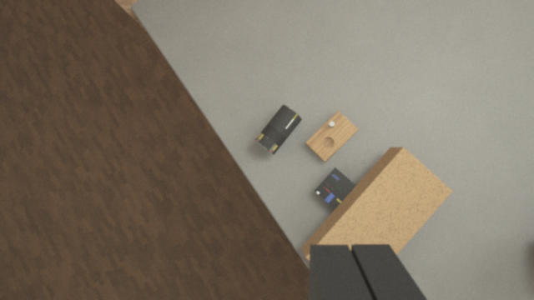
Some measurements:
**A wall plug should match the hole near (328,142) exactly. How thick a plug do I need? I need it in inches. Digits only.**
0.6

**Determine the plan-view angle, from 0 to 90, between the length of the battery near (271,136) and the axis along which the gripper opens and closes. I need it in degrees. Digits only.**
51

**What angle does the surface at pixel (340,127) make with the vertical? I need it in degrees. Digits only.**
90

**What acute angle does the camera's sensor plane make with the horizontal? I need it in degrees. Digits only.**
13

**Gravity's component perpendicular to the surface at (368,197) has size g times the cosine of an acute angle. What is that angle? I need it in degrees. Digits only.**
14

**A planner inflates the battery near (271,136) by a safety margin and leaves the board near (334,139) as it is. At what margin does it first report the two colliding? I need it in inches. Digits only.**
0.9

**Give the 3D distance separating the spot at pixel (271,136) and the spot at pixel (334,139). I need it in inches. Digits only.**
3.3

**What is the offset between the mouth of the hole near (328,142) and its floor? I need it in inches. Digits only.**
0.2

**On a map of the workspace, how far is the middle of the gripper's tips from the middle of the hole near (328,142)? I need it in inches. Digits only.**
3.8

